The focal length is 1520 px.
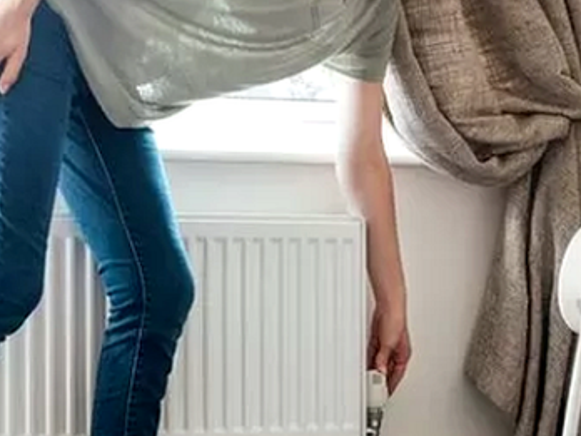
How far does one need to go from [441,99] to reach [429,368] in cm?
44

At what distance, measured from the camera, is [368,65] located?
2053mm

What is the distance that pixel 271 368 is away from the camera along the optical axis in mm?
2263

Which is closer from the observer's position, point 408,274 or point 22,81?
point 22,81

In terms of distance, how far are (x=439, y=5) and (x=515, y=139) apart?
0.78 ft

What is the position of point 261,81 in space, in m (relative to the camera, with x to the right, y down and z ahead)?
(-0.04, -0.17, 1.92)

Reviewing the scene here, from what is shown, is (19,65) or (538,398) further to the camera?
(538,398)

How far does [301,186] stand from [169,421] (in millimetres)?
444

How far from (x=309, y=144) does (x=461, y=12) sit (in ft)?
1.04

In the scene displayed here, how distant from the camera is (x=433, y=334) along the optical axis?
97.9 inches

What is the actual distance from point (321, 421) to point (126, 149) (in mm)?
560

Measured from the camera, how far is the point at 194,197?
2328mm

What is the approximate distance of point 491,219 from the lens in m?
2.52

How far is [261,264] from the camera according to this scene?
2259 mm

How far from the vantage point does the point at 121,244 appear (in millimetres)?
1998

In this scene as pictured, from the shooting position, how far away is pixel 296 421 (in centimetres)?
227

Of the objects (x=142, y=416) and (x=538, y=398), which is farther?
(x=538, y=398)

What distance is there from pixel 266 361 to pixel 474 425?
0.43m

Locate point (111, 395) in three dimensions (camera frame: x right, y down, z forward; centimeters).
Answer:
(-24, 23, 201)

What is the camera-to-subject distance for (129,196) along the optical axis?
198 cm

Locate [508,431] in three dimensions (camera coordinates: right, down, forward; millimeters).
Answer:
(354, 349, 2522)
